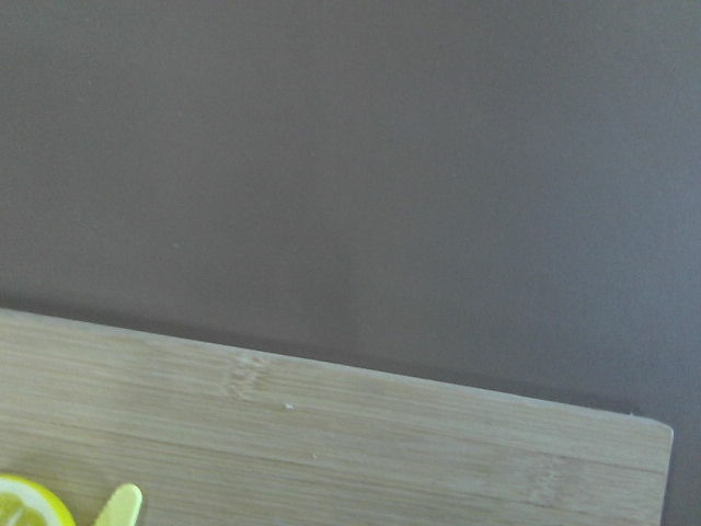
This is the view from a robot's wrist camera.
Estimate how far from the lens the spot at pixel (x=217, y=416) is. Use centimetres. 20.0 centimetres, roughly.
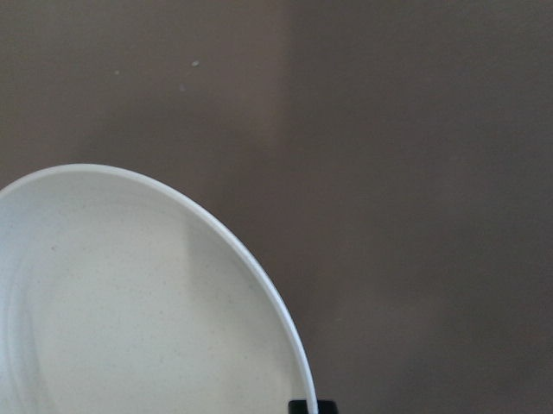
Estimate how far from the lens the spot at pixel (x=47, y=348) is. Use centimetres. 21.1 centimetres, roughly.
